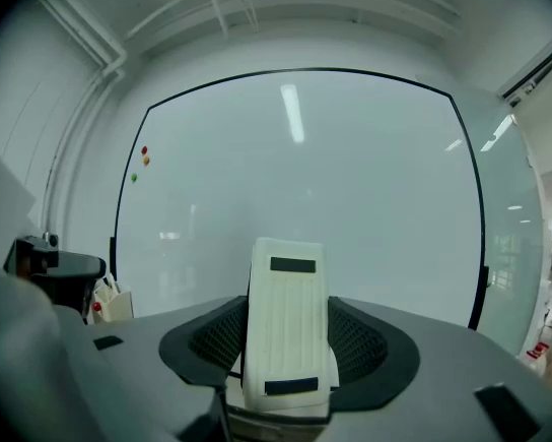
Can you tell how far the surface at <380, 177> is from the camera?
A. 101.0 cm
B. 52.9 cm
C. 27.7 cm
C
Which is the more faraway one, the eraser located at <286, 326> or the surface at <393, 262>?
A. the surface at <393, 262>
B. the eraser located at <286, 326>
A
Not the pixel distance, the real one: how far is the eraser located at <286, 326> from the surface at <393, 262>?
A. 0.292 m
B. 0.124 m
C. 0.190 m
A
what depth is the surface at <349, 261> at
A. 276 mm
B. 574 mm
A
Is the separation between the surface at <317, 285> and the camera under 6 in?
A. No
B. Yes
B
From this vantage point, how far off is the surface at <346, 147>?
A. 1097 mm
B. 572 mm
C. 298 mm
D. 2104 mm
C
